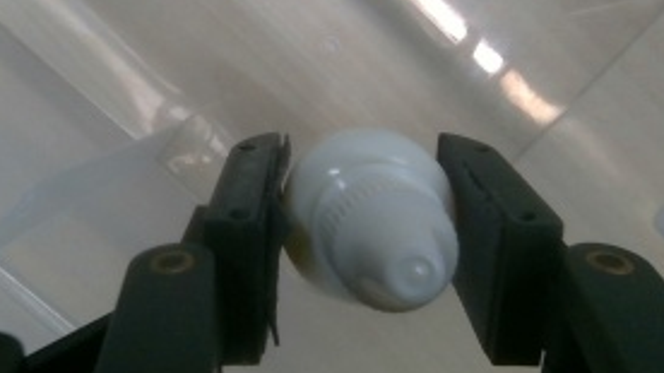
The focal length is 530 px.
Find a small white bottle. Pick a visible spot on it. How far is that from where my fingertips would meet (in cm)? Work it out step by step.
Where the fingertips would meet: pixel (350, 169), depth: about 11.2 cm
Small white bottle: pixel (371, 246), depth: about 7.3 cm
Forward = object depth - fingertip depth = 7.3 - 11.2 = -3.9 cm
Right of the fingertips: about 0.0 cm
Down from the fingertips: about 0.8 cm
Distance = sqrt(forward^2 + right^2 + down^2) = sqrt((-3.9)^2 + 0.0^2 + 0.8^2) = 4.0 cm
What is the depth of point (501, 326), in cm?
7.6
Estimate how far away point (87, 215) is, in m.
0.187
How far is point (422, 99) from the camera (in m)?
0.177
